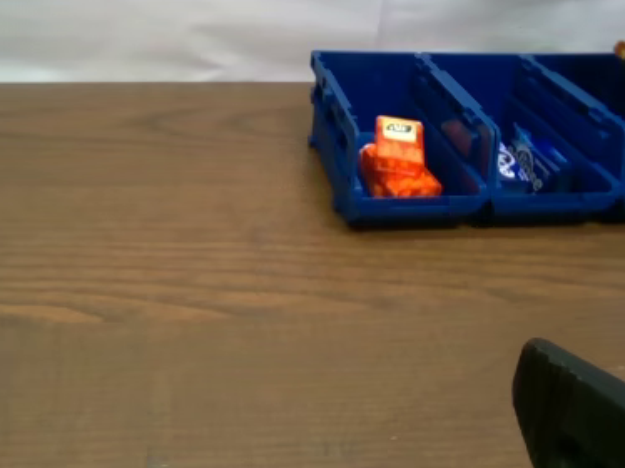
<question>Where does the blue box @ x=579, y=116 sit laterally compared with the fingertips? In cm, please. Round it. Say it as you would aloud.</question>
<answer>right by twenty-four centimetres</answer>
<question>How far should I advance the hand so its fingertips are level with the blue box @ x=579, y=116? In cm, please. Round it. Say it as you would aloud.</question>
<answer>thirty-three centimetres</answer>
